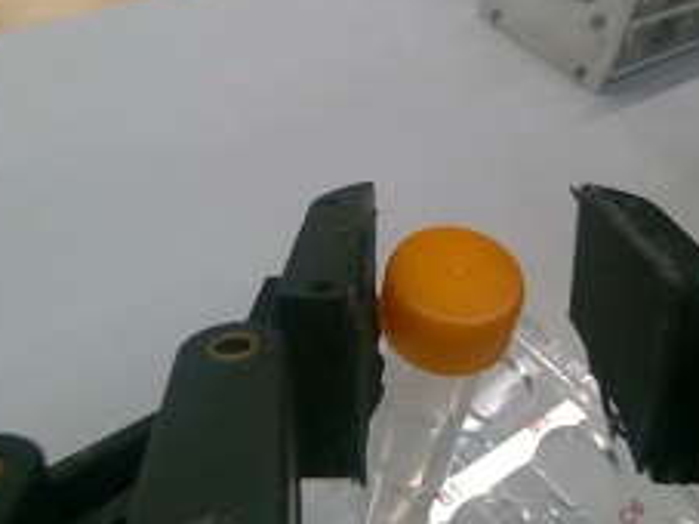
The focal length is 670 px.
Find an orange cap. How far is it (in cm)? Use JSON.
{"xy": [451, 285], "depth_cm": 9.7}
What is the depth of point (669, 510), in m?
0.205
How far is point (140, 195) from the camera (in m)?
0.278
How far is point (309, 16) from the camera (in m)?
0.397
